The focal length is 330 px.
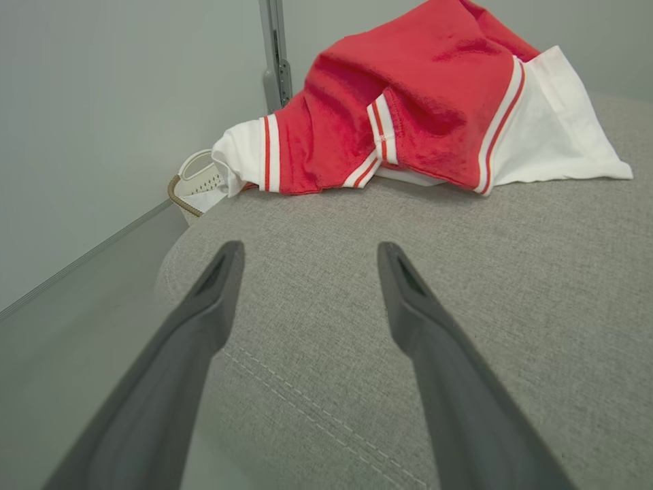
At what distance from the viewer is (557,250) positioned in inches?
8.34

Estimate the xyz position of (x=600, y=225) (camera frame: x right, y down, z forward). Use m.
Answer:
(0.177, -0.013, 0.222)

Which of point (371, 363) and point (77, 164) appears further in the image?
point (77, 164)

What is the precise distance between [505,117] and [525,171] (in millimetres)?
47

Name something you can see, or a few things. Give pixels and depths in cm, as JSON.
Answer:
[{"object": "garment", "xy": [410, 109], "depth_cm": 23.9}]

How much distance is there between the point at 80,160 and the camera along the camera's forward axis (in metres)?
0.532

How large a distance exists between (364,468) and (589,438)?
0.334ft

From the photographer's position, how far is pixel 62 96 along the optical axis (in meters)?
0.473

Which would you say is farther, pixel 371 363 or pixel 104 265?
pixel 104 265

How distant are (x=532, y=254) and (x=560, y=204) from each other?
5.5 centimetres

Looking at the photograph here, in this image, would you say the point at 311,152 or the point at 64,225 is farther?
the point at 64,225

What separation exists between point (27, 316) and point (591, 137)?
0.872 meters

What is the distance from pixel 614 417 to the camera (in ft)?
0.509

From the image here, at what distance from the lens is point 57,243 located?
55.2cm

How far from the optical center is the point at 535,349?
6.94 inches

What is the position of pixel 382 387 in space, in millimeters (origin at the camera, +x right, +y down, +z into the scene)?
(29, 73, 174)

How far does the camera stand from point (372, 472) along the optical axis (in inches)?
6.41

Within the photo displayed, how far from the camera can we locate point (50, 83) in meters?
0.452
